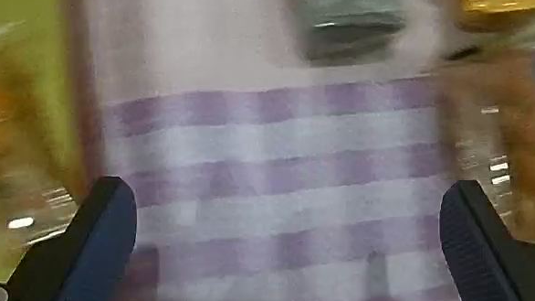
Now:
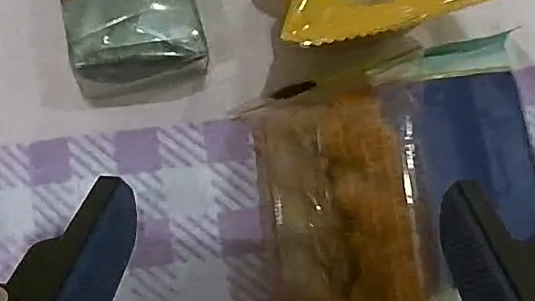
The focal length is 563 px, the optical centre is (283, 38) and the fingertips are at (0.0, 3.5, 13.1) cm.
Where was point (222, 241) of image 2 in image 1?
[410, 166]
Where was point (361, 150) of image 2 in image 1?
[521, 90]
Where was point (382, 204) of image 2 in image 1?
[534, 128]
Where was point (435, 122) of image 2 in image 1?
out of view
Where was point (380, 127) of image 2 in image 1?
[533, 76]
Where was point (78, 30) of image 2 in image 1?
[315, 2]
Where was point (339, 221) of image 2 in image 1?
[503, 143]
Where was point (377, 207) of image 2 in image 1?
[530, 130]
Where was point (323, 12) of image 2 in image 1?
out of view
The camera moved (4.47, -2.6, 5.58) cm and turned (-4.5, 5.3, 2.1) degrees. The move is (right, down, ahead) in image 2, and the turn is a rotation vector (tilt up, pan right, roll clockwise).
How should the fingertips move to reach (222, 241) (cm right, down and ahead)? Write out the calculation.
Match in image 1: (410, 166)
Lens distortion: small
Without the rotation = (410, 166) rotated by (4.5, -5.3, -2.1) degrees = (358, 115)
Parallax in x = 358 − 222 = 136 px
Pixels from centre = 358 − 283 = 75 px
Depth = (focal length × move right − pixels from centre × move ahead) / parallax = (563 × 4.47 − 75 × 5.58) / 136 = (2516.61 − 418.5) / 136 = 2098.11 / 136 = 15.4 cm
Right of the camera ≈ -1.8 cm
Down from the camera ≈ 5.8 cm
From the fingertips = (right, down, depth) − fingertips = (-1.8, 5.8, 15.4) − (0.0, 3.5, 13.1) = (-1.8, 2.3, 2.3) cm
Would the fingertips close on that exact spot? no
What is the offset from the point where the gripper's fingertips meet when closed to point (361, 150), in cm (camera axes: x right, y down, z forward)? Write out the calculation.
Match in image 1: (521, 90)
Lens distortion: large, but it mostly cancels out here
Without the rotation = (521, 90) rotated by (4.5, -5.3, -2.1) degrees = (462, 37)
Parallax in y = 37 − 150 = -113 px
Pixels from centre = 37 − 38 = -1 px
Depth = (focal length × move down − pixels from centre × move ahead) / parallax = (563 × (-2.6) − (-1) × 5.58) / (-113) = (-1463.8 − (-5.58)) / (-113) = -1458.22 / (-113) = 12.9 cm
Right of the camera = (x − centre x) × depth / focal length = (361 − 283) × 12.9 / 563 = 1.8 cm
Down from the camera = (y − centre y) × depth / focal length = (150 − 38) × 12.9 / 563 = 2.6 cm
From the fingertips = (right, down, depth) − fingertips = (1.8, 2.6, 12.9) − (0.0, 3.5, 13.1) = (1.8, -0.9, -0.2) cm
Would the fingertips close on that exact spot? yes
